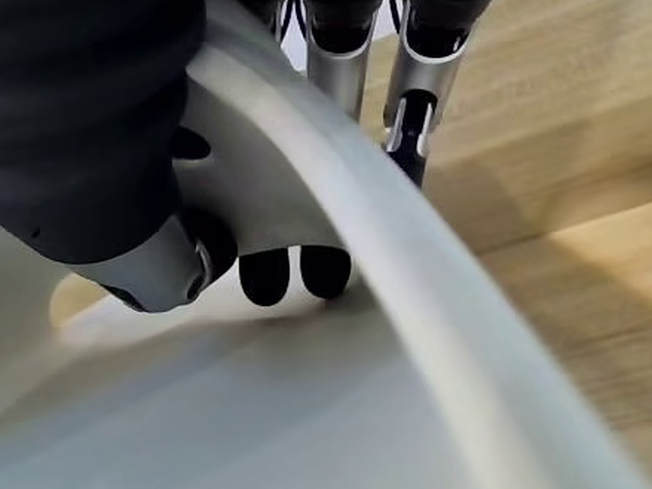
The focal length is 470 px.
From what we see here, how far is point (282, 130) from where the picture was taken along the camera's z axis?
7.4 cm

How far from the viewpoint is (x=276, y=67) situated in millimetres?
76

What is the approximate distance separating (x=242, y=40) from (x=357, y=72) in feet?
0.201

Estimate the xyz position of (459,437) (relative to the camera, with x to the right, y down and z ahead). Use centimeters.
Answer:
(1.8, 2.6, 6.5)

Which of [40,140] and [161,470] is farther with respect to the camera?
[161,470]

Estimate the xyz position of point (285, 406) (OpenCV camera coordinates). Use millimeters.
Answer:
(-12, 47, 137)

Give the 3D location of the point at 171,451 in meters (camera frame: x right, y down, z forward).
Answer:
(-0.046, 0.062, 0.141)

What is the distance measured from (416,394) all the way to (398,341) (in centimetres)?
2.1

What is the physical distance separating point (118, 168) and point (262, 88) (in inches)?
1.00

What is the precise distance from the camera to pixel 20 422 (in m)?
0.180

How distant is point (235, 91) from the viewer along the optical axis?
74 millimetres

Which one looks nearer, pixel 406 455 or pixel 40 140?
pixel 40 140

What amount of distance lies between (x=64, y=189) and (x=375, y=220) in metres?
0.046

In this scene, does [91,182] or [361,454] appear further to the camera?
[361,454]

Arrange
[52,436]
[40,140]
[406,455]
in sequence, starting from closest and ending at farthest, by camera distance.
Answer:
1. [40,140]
2. [406,455]
3. [52,436]

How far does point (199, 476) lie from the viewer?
129mm

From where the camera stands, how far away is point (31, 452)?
16.1 centimetres

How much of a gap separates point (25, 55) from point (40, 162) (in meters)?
0.017

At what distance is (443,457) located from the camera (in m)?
0.107

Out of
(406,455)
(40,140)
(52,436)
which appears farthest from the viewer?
(52,436)

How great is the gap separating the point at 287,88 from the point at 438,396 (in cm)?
5.1

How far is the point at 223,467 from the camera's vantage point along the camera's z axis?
0.421ft

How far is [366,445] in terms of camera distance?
117mm
